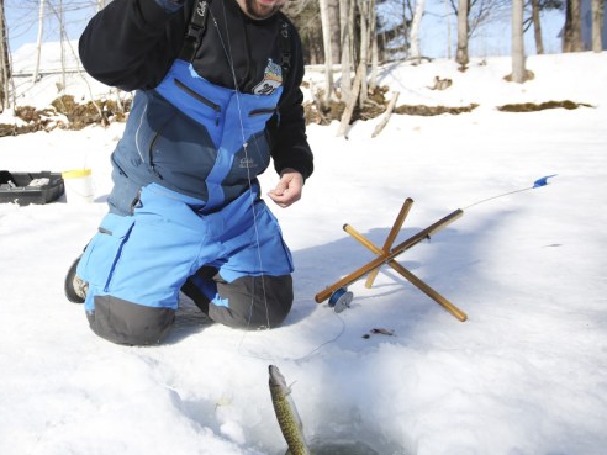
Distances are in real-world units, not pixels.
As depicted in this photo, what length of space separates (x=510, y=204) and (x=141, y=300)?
10.7 ft

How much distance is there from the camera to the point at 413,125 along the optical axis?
10194 millimetres

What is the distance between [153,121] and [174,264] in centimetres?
59

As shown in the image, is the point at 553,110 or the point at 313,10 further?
the point at 313,10

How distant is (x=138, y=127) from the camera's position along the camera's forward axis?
6.44 ft

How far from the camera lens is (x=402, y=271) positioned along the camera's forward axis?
2.17 m

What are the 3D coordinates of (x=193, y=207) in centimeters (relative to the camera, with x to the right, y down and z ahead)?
(-47, -9, 205)

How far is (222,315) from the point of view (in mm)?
2084

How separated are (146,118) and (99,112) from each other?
11715mm

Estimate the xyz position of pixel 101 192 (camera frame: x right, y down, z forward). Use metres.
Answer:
(-2.25, -0.39, 5.27)

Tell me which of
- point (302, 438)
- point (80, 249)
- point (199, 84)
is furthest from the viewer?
point (80, 249)

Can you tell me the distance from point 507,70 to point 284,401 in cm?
1237

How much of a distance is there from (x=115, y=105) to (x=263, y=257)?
1179 cm

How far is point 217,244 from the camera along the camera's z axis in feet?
6.86

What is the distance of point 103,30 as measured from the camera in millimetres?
1611

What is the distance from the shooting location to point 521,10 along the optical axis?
10841mm

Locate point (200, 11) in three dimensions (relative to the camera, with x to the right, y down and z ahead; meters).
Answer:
(-0.41, -0.85, 1.84)

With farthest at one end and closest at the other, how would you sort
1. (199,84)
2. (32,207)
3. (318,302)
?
(32,207), (318,302), (199,84)

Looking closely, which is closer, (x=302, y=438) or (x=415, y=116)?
(x=302, y=438)

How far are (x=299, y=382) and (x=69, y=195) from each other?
377 centimetres

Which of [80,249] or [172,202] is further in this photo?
[80,249]

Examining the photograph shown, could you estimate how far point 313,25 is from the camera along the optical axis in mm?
15386

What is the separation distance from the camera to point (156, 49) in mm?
1764
